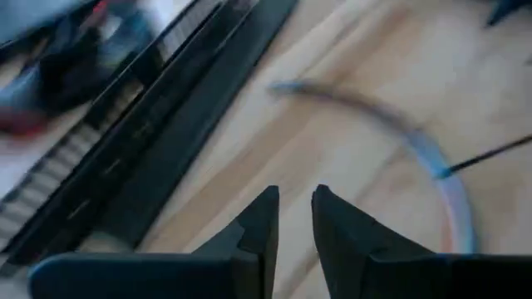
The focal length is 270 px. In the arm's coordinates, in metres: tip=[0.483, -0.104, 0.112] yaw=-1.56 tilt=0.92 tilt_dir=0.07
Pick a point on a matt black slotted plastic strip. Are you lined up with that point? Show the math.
Matt black slotted plastic strip: pixel (135, 207)
Going straight down, the gripper lands at: (294, 256)
Gap right in the image: about -0.138 m
Gap up in the image: about 0.042 m
Image right, in the arm's axes = (cos(yaw), sin(yaw)) = (cos(-1.56), sin(-1.56)) = (0.011, -1.000)
Image up, in the arm's axes = (-sin(yaw), cos(yaw)) = (1.000, 0.011)
Move = gap right * image right + gap up * image up = -0.138 * (0.011, -1.000) + 0.042 * (1.000, 0.011) = (0.040, 0.138) m
Target = tip + move = (0.483, -0.104) + (0.040, 0.138) = (0.523, 0.034) m
Distance to move = sqrt(0.040^2 + 0.138^2) = 0.144 m
Lined up (within 0.02 m)? 0.144 >= 0.02, so no
